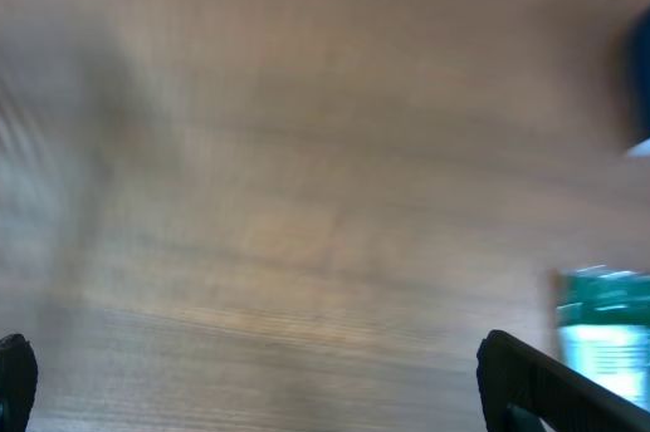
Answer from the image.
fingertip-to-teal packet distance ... 0.353 meters
